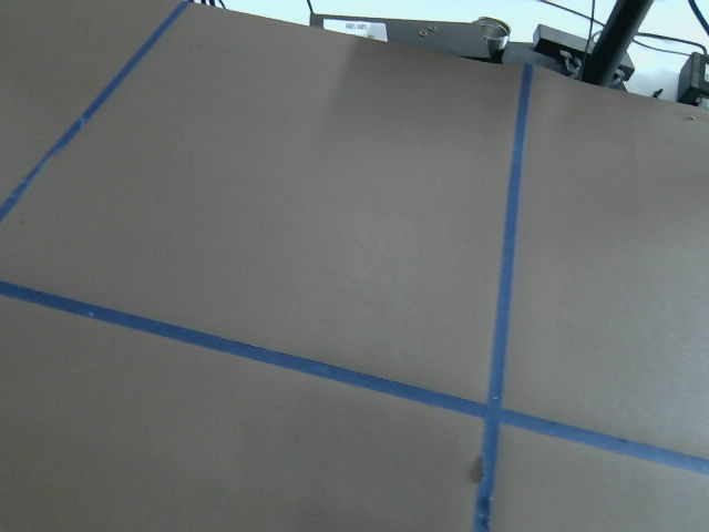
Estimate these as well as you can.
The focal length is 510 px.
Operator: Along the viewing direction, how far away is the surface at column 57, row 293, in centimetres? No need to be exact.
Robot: 38 cm
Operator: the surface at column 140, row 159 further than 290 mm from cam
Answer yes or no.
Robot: Yes
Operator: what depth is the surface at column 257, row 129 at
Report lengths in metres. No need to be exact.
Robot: 0.49 m
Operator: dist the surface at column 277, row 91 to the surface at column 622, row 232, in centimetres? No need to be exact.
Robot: 35 cm
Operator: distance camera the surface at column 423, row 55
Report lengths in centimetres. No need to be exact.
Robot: 57 cm
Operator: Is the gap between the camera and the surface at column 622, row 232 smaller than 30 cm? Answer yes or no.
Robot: No
